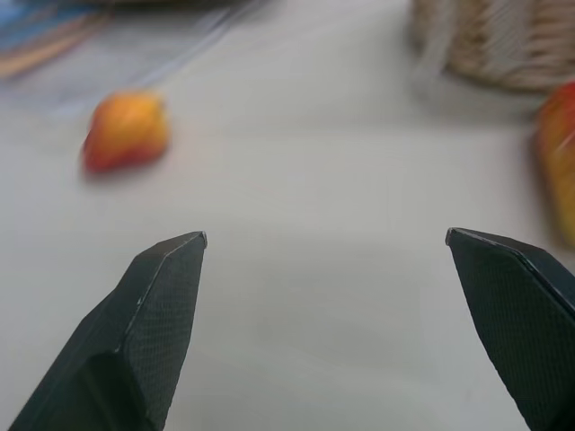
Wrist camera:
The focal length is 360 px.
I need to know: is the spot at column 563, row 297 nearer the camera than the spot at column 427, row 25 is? yes
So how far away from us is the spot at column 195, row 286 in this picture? ~9.3 centimeters
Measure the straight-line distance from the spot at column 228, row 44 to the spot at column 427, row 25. ~20.6 centimeters
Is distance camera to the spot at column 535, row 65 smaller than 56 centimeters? yes
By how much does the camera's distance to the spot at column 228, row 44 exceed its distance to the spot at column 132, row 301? ~31.1 centimeters
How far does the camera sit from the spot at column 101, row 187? ~22.8 centimeters
